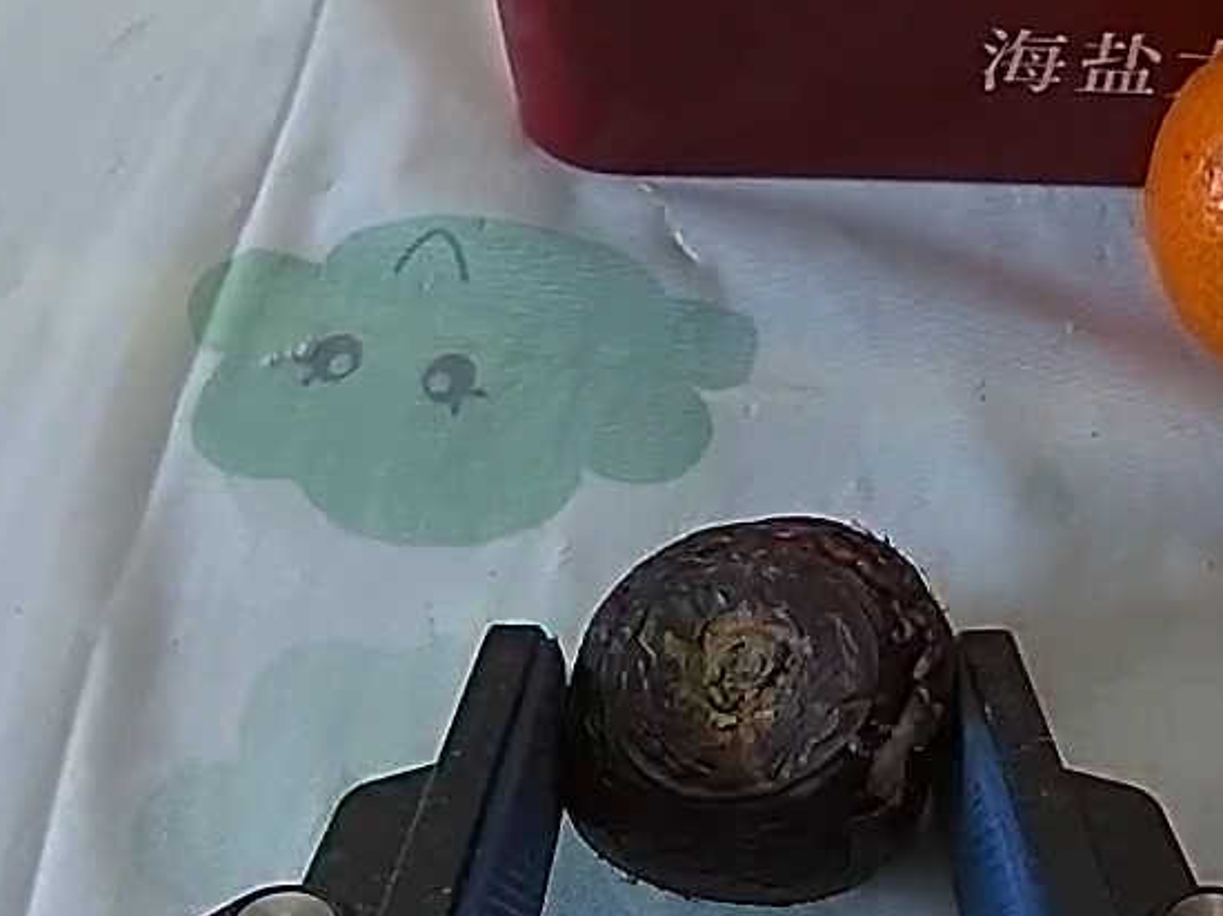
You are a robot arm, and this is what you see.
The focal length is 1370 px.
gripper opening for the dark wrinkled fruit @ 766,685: 3.2 centimetres
